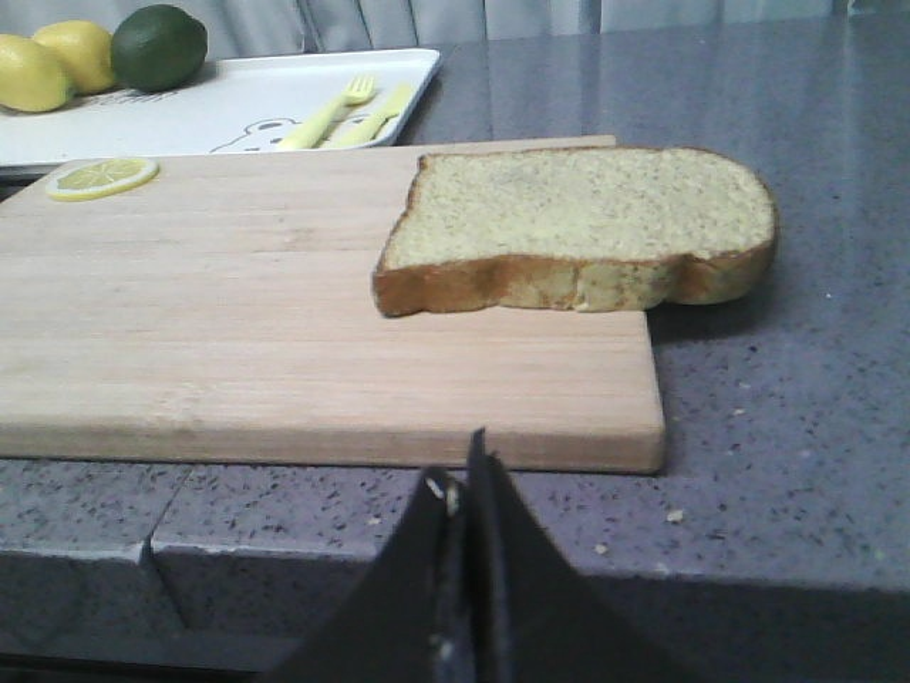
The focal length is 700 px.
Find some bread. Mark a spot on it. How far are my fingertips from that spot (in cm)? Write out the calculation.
Where the fingertips would meet: pixel (468, 517), depth ≈ 11.7 cm
Bread: pixel (583, 228), depth ≈ 26.0 cm
Forward = object depth - fingertip depth = 26.0 - 11.7 = 14.3 cm
Right of the fingertips ≈ 4.6 cm
Down from the fingertips ≈ -6.8 cm
Straight-line distance = sqrt(forward^2 + right^2 + down^2) = sqrt(14.3^2 + 4.6^2 + (-6.8)^2) = 16.5 cm
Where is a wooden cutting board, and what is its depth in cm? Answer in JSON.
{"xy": [191, 319], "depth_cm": 25.9}
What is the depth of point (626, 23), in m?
0.684
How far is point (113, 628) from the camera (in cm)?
20.6
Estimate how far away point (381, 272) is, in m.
0.242
